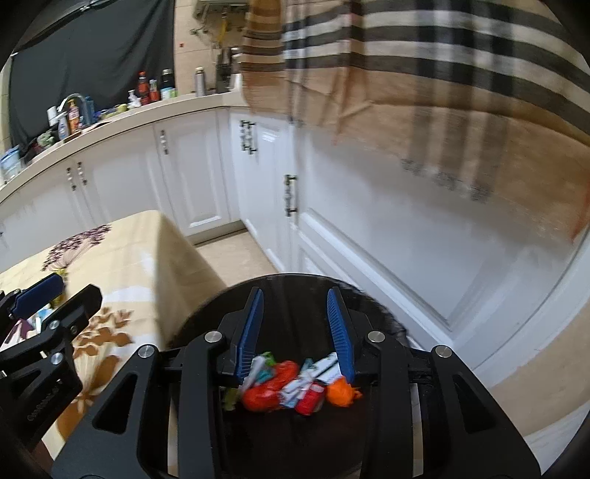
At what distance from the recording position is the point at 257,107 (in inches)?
16.20

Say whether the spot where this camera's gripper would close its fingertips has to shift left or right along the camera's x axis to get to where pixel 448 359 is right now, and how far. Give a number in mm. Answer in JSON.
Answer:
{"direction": "right", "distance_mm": 53}

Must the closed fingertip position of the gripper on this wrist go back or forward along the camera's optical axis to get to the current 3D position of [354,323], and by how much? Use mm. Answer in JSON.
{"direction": "back", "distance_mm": 41}

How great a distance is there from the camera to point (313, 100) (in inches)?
12.05

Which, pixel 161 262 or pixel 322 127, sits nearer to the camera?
pixel 161 262

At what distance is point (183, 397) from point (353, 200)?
1.294 ft

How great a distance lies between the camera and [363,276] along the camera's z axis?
435mm

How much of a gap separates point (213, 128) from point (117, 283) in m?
0.93

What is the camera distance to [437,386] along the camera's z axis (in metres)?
0.05

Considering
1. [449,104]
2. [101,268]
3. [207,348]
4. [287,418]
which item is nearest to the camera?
[207,348]

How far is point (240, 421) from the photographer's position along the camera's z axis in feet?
0.74

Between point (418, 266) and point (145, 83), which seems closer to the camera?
point (418, 266)

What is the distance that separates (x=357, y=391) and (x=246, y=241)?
1.07 m

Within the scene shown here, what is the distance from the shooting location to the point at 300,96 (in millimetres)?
333

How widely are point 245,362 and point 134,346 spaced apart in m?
0.14

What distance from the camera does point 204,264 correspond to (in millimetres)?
419

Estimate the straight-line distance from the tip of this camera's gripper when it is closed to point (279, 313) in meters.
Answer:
0.20

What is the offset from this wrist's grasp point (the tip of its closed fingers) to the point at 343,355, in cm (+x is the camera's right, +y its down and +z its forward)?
(1.7, 0.9, -5.1)

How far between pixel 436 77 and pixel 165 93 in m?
1.59

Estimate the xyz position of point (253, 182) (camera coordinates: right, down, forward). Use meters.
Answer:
(-0.167, -0.215, 0.866)

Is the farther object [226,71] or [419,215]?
[226,71]

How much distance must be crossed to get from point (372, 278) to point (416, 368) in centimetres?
37.1

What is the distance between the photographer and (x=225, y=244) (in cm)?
122.7

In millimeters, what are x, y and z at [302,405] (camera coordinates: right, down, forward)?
(9, 218, 235)

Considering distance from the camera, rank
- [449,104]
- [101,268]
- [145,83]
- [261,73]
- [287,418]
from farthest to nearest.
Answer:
[145,83]
[261,73]
[287,418]
[101,268]
[449,104]

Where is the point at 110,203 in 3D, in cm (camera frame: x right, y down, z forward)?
(-88.7, -16.3, 81.0)

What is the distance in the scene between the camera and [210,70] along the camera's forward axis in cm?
110.1
